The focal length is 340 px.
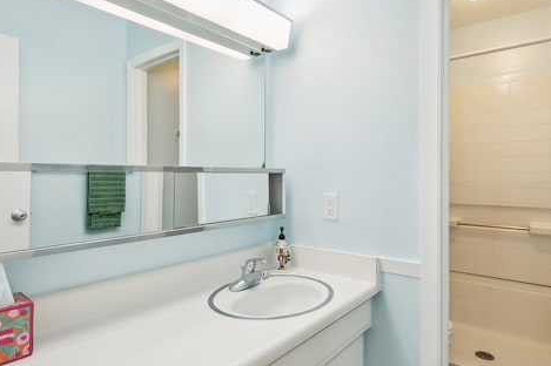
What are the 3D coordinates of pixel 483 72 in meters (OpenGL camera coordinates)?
(1.61, 0.87, -2.62)

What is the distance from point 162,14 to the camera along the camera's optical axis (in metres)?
1.16

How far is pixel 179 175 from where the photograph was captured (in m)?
1.22

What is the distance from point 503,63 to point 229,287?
2.59 metres

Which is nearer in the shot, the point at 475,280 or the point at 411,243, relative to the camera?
the point at 411,243

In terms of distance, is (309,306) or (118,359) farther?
(309,306)

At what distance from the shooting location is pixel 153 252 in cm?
119

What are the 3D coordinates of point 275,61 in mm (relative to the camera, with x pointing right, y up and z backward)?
(0, 587, -1625)

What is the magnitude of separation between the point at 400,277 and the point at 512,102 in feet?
6.54

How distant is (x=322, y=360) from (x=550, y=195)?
2226 millimetres

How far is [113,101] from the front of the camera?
1.05 meters

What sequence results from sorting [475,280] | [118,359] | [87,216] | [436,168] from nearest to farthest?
[118,359] → [87,216] → [436,168] → [475,280]

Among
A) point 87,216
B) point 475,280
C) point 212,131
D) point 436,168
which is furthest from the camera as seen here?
point 475,280

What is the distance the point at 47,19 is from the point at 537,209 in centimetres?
298

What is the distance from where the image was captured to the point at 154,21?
3.76ft

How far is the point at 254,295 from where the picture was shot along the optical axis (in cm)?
132

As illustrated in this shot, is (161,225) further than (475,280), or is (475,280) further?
(475,280)

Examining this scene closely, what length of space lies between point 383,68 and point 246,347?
1080 millimetres

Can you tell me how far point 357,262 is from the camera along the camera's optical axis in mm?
1382

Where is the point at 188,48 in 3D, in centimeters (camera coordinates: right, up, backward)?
(-33, 52, -129)

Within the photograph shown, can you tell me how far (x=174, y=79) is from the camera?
4.09 ft

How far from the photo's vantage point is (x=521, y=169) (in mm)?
2485

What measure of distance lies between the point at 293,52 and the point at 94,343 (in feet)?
4.37
